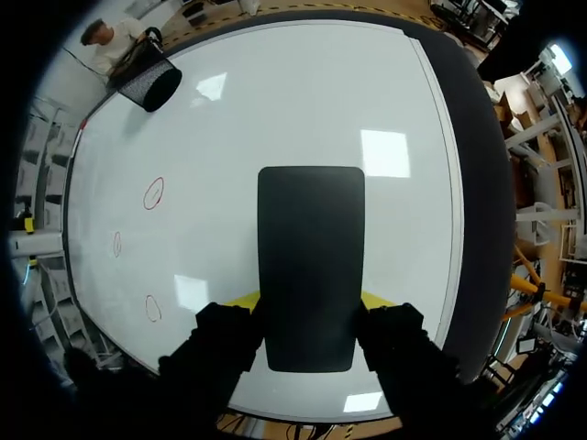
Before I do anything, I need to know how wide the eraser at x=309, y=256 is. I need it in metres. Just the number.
0.049
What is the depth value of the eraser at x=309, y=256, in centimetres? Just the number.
8.7
